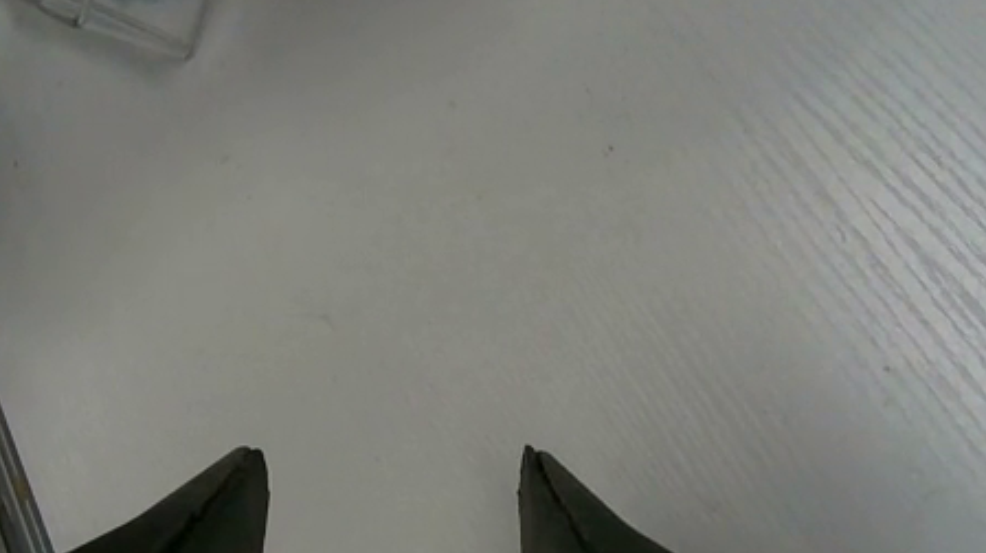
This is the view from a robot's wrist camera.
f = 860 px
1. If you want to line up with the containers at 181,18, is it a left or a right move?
Left.
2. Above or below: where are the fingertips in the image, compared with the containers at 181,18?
Below.
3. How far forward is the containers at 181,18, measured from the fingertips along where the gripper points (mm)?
326 millimetres.
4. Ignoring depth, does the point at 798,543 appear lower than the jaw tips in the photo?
Yes.
